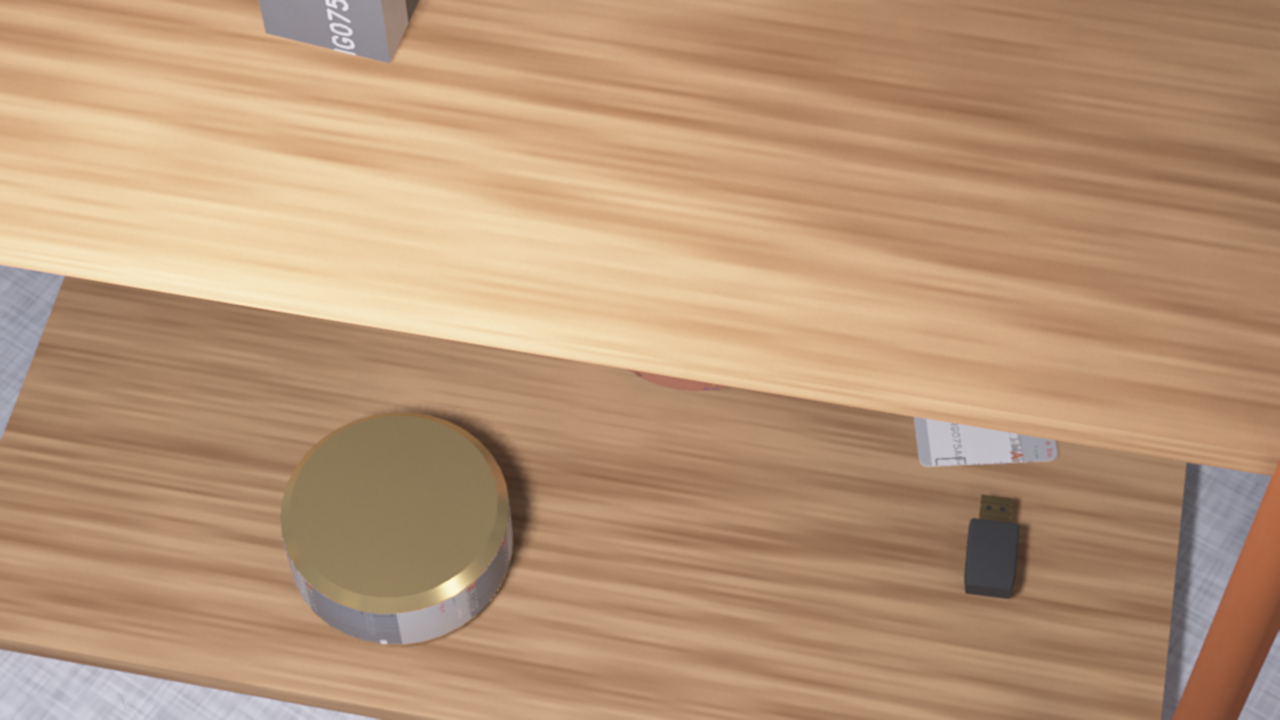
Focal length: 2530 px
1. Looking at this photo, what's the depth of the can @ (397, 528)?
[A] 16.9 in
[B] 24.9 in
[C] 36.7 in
C
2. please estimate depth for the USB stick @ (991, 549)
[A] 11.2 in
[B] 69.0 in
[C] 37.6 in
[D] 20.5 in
C
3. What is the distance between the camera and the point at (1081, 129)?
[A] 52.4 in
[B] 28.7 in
B
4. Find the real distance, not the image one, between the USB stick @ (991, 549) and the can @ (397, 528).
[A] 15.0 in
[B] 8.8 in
B
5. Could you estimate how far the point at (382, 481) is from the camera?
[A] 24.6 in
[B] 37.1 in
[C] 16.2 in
B
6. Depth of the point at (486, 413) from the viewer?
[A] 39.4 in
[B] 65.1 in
A
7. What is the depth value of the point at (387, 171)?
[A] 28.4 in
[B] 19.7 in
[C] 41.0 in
A
